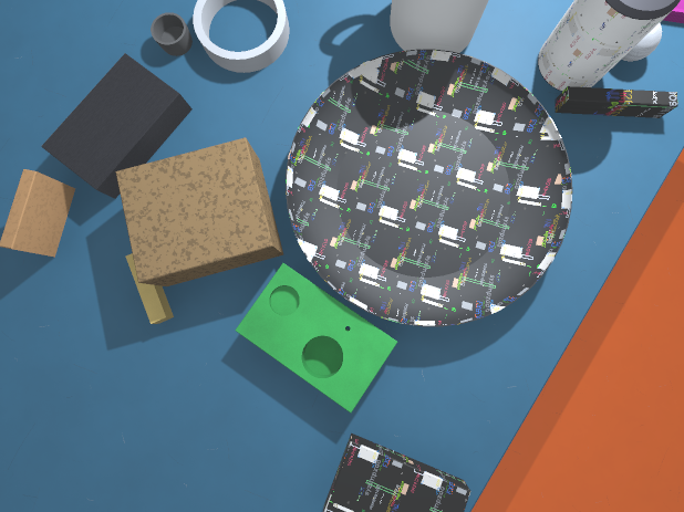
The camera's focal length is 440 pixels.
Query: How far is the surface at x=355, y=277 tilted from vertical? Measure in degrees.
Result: 62°.
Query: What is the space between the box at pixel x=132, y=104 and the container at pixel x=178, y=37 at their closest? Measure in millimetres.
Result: 30 mm.
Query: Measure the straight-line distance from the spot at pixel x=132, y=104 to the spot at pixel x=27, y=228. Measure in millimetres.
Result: 143 mm.
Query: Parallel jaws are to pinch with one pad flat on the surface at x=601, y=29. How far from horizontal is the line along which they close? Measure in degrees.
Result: 0°.
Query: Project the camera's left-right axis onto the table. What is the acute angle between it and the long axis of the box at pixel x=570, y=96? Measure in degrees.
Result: 4°.
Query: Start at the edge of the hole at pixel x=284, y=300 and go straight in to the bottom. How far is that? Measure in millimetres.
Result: 5 mm.
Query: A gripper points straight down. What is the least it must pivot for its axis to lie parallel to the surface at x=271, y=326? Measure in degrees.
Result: 90°.
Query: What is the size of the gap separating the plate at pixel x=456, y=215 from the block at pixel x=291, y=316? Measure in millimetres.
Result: 7 mm.
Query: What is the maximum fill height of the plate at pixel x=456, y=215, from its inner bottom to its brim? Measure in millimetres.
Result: 32 mm.
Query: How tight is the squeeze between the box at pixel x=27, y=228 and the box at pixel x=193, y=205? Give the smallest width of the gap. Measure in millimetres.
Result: 70 mm.
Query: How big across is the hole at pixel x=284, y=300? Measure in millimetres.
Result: 27 mm.
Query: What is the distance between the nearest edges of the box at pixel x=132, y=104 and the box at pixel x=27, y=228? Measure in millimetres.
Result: 16 mm.
